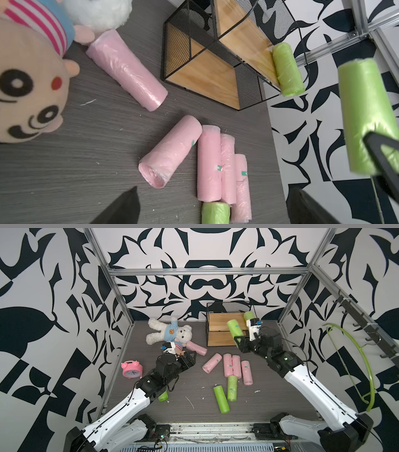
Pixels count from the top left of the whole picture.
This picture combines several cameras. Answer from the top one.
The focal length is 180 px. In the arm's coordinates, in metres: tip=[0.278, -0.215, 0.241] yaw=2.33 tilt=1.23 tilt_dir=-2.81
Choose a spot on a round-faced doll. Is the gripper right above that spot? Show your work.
Round-faced doll: at (5, 78)
Where the gripper would land: (71, 211)
Gap right in the picture ~ -0.104 m
Gap up in the picture ~ 0.081 m
Picture right, in the arm's axes = (cos(yaw), sin(yaw)) = (cos(2.33), sin(2.33)) = (-0.688, 0.725)
Picture up, in the arm's axes = (-sin(yaw), cos(yaw)) = (-0.725, -0.688)
Move = gap right * picture right + gap up * picture up = -0.104 * (-0.688, 0.725) + 0.081 * (-0.725, -0.688) = (0.013, -0.131) m
Goal = tip + move = (0.278, -0.215) + (0.013, -0.131) = (0.291, -0.346) m
Distance to move = sqrt(0.013**2 + (-0.131)**2) = 0.132 m
Lined up (within 0.02 m)? 0.132 >= 0.02, so no
